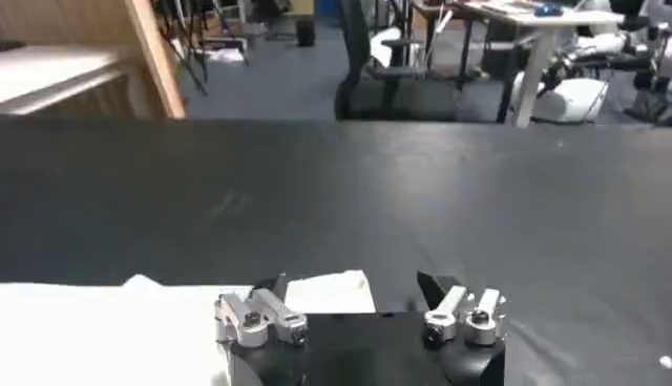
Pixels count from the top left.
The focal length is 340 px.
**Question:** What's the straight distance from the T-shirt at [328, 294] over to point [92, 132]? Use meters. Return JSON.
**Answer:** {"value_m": 0.464}

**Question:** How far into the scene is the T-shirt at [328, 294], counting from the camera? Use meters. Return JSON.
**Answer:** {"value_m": 0.234}

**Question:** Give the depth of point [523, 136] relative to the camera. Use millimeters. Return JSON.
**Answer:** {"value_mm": 434}

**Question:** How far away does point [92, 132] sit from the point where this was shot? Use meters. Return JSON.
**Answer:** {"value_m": 0.492}

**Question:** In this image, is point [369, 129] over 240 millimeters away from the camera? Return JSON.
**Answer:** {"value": true}

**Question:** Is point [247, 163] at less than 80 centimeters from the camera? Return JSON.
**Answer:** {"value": true}

